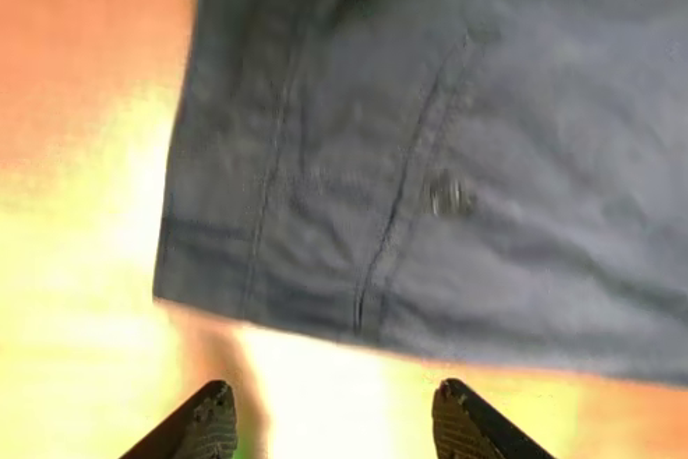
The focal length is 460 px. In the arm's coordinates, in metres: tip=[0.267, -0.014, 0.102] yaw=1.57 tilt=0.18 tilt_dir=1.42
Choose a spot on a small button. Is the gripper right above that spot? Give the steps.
Small button: pixel (451, 197)
Going straight down, the gripper lands at: (285, 197)
Gap right in the picture ≈ 0.076 m
Gap up in the picture ≈ -0.005 m
Picture right, in the arm's axes = (cos(yaw), sin(yaw)) = (cos(1.57), sin(1.57)) = (0.001, 1.000)
Picture up, in the arm's axes = (-sin(yaw), cos(yaw)) = (-1.000, 0.001)
Move = gap right * picture right + gap up * picture up = 0.076 * (0.001, 1.000) + (-0.005) * (-1.000, 0.001) = (0.005, 0.076) m
Target = tip + move = (0.267, -0.014) + (0.005, 0.076) = (0.272, 0.062) m
Length of the move = sqrt(0.005^2 + 0.076^2) = 0.076 m
Lined up (within 0.02 m)? 0.076 >= 0.02, so no
